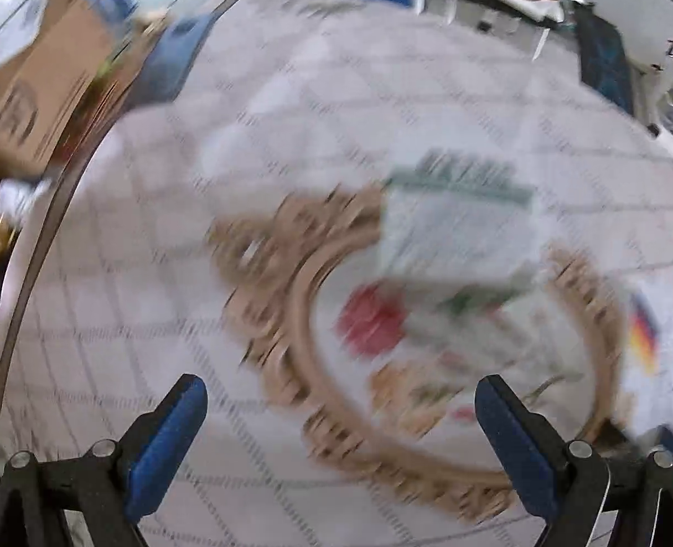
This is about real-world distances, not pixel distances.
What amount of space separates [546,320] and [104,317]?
1.257 feet

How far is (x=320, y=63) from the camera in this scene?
12.26 inches

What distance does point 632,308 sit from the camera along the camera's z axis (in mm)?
223

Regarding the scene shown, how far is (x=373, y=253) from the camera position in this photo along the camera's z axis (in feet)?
0.84

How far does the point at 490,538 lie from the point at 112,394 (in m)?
0.34

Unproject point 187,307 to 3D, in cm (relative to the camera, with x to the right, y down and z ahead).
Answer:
(-12.1, 2.7, 25.9)

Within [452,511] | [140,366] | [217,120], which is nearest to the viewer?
[452,511]

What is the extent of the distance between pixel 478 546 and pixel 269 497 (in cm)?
17.3

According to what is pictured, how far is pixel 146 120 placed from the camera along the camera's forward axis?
1.042 ft

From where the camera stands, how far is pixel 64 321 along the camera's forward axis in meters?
0.27

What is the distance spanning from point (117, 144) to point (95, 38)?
0.14 meters

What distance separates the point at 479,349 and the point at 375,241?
0.11 metres

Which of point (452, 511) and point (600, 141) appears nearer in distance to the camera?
point (452, 511)

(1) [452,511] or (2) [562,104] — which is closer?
(1) [452,511]

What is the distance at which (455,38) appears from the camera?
1.013 feet

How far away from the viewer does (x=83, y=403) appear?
0.24 meters

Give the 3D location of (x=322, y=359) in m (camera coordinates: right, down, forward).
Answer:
(-0.010, 0.061, 0.241)

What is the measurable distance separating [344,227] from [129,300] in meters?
0.20

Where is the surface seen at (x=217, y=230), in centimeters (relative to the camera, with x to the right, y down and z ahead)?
(-10.0, -3.7, 27.4)

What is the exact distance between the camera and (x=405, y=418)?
225mm

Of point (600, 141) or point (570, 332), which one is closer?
point (570, 332)

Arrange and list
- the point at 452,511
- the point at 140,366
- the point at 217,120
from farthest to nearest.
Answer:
1. the point at 217,120
2. the point at 140,366
3. the point at 452,511

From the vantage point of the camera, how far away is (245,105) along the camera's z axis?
30.6 centimetres
